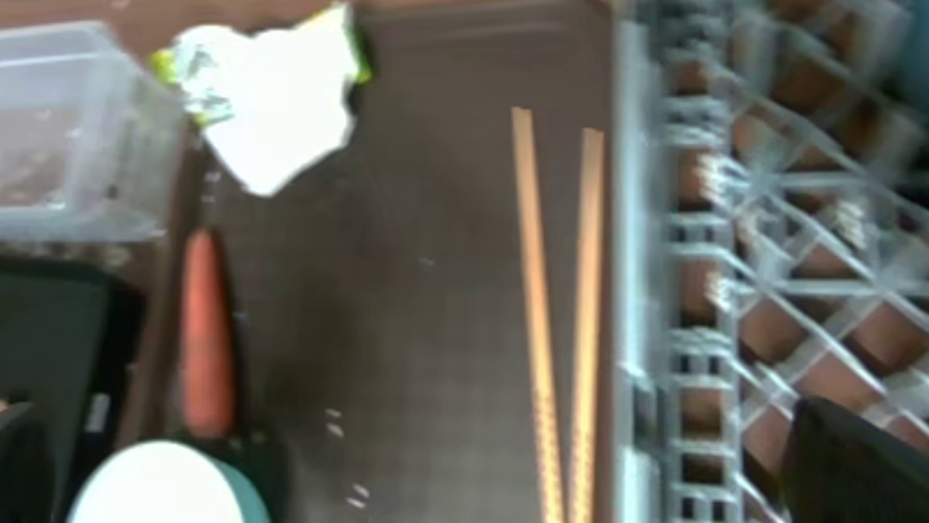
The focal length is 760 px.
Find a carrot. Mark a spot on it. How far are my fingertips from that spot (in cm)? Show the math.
Where the fingertips would meet: at (427, 466), depth ≈ 9.5 cm
Carrot: at (207, 366), depth ≈ 45.5 cm
Forward = object depth − fingertip depth = 45.5 − 9.5 = 36.0 cm
Right of the fingertips ≈ -13.4 cm
Down from the fingertips ≈ 7.2 cm
Straight-line distance = √(forward² + right² + down²) = √(36.0² + (-13.4)² + 7.2²) = 39.1 cm
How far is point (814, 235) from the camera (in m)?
0.368
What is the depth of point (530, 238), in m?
0.430
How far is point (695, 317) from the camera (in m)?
0.383
